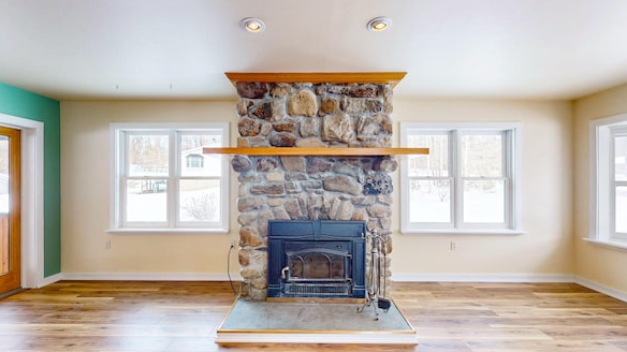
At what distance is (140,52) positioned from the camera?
2.44m

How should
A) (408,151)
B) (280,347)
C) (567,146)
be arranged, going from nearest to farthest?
(280,347) < (408,151) < (567,146)

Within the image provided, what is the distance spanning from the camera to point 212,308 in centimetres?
299

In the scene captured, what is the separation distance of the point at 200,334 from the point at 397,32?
2770mm

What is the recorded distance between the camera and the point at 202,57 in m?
2.56

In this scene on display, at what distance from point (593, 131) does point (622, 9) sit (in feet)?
7.73

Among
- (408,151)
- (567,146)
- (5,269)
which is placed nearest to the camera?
(408,151)

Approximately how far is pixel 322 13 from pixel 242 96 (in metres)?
1.34

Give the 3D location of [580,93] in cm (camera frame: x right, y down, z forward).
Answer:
(311, -96, 368)

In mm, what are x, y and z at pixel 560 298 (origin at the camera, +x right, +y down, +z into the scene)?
(2667, 1329, 3354)

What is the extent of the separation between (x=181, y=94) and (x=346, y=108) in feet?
6.60

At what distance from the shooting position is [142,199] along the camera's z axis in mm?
3994

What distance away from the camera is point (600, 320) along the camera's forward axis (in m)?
2.83

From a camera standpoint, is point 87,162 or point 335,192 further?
point 87,162

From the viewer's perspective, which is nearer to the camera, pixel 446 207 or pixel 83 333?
pixel 83 333

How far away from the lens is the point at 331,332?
2.42 m

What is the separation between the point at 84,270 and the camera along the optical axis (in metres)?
3.86

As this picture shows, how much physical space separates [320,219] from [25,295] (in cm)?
336

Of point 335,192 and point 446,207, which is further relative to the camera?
point 446,207

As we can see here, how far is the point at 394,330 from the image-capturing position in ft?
8.02

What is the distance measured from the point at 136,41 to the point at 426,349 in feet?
10.4

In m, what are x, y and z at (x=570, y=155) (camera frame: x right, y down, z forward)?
(3.25, -0.26, 3.96)

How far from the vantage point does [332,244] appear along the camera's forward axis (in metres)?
2.97
